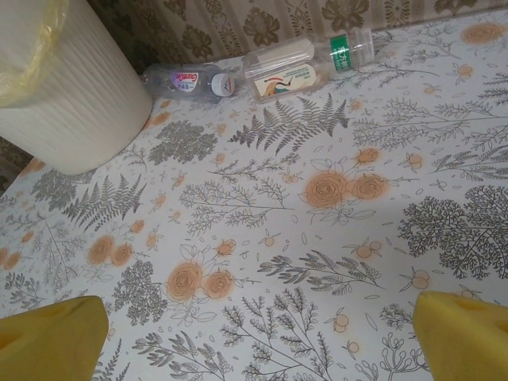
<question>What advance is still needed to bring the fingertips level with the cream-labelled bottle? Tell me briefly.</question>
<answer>Roughly 0.343 metres ahead of the tips.</answer>
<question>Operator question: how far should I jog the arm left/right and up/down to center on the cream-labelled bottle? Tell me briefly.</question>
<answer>0.056 metres right and 0.052 metres up should do it.</answer>
